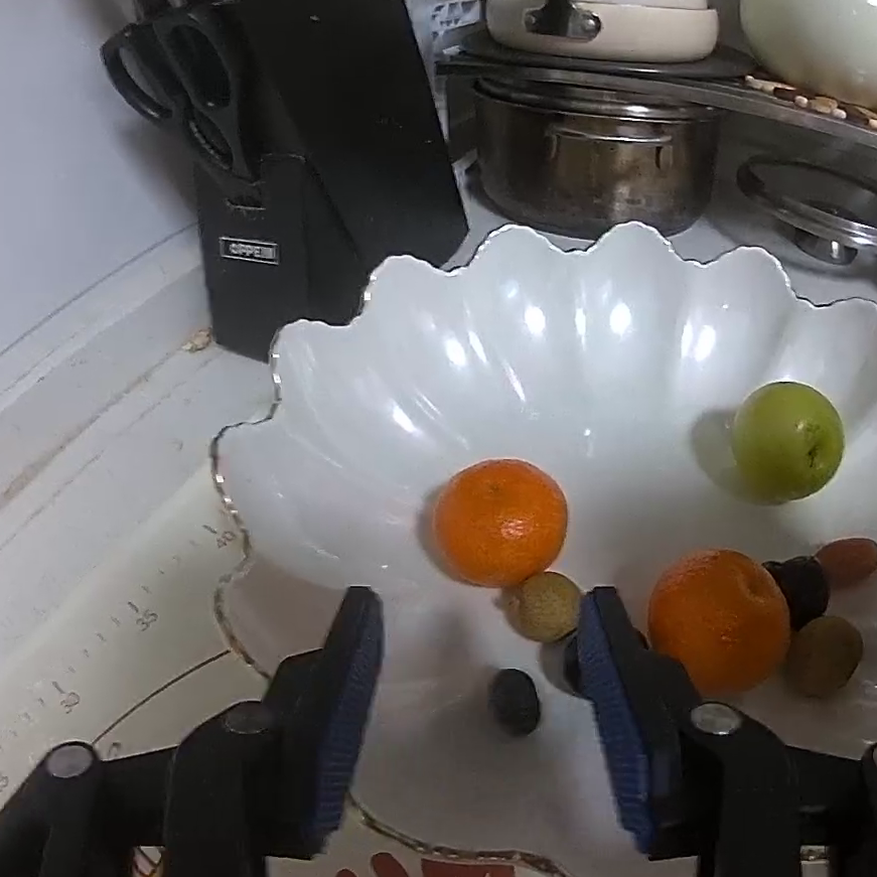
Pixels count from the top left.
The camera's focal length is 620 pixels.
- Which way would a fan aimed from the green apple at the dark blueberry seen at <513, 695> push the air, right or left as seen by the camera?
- Left.
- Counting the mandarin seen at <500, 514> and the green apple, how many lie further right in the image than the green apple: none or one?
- None.
